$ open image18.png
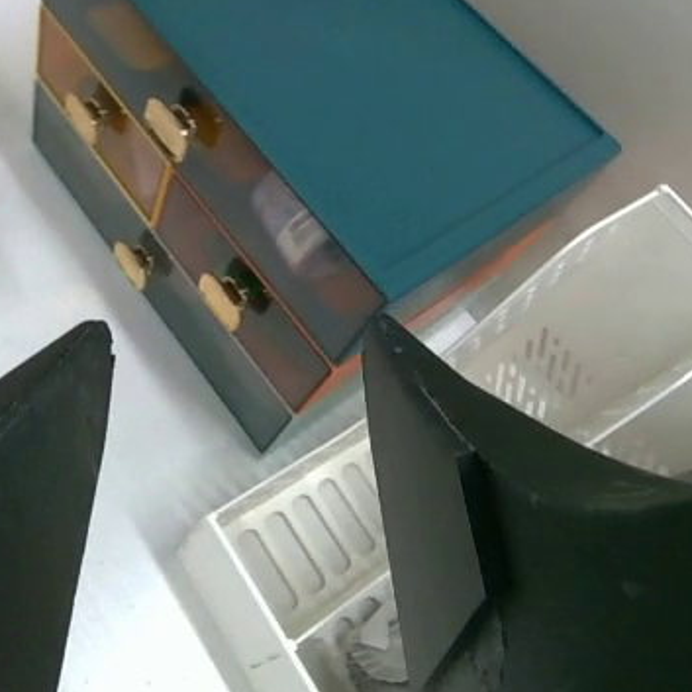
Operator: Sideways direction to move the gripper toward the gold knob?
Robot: Left.
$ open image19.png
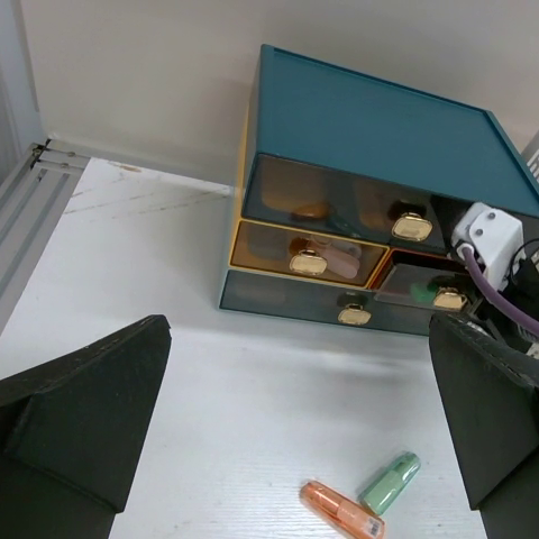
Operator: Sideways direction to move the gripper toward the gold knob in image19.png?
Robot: Right.
